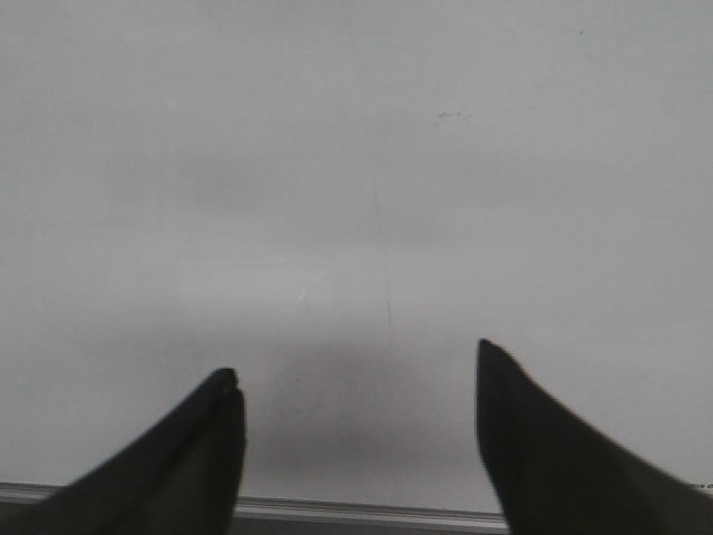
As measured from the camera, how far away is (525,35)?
0.817ft

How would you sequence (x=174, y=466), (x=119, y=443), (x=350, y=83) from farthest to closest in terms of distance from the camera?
(x=119, y=443) > (x=350, y=83) > (x=174, y=466)

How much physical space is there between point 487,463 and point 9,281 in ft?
0.858

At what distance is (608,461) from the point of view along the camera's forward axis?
7.5cm

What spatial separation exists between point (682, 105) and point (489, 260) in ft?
0.368

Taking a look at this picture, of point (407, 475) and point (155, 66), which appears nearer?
point (155, 66)

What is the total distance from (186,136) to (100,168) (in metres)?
0.044

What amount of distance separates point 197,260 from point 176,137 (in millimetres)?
58

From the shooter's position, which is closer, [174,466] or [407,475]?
[174,466]

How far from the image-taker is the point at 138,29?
0.249 m

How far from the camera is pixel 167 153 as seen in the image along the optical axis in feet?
0.839

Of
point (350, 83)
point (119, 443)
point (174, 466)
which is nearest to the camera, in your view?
point (174, 466)

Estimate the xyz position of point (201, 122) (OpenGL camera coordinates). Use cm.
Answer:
(-7.4, 6.2, -25.3)

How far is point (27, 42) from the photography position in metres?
0.250

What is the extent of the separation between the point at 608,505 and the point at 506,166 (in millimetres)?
205

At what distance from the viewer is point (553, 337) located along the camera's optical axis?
26.8cm

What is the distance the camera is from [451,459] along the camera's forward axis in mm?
304

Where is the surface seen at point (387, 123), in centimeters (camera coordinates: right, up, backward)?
(1.2, 6.1, -25.0)

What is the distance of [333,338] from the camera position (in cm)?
27.7

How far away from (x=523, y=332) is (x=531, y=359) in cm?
1.6

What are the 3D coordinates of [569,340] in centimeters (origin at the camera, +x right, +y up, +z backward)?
(10.3, -4.2, -26.9)

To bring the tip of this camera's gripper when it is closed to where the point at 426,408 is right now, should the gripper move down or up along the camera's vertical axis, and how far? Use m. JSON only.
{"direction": "down", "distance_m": 0.049}

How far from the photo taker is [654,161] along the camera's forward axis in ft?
0.837

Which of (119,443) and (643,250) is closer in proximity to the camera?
(643,250)

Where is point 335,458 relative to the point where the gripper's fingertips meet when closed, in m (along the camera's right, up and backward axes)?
(-0.015, -0.082, -0.190)

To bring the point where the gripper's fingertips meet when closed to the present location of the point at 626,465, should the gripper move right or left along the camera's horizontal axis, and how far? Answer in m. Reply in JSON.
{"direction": "right", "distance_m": 0.035}

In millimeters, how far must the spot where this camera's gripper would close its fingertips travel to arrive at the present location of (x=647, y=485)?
60
